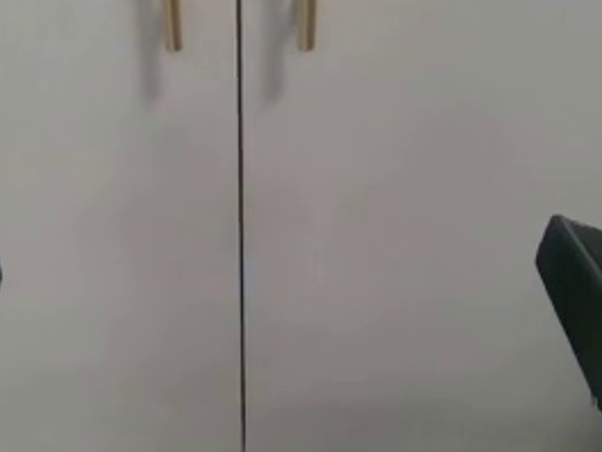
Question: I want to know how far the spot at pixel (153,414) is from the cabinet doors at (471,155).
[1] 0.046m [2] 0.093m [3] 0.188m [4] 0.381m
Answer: 4

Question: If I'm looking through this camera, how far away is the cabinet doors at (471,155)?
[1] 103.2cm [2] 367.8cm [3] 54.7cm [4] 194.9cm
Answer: 3

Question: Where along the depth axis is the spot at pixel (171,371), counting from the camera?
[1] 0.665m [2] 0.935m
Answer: 1

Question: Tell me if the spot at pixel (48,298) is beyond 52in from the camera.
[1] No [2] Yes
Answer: 1

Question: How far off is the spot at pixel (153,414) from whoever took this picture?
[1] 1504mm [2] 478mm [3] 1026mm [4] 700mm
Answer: 4

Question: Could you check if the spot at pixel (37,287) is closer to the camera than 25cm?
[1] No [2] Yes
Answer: 1

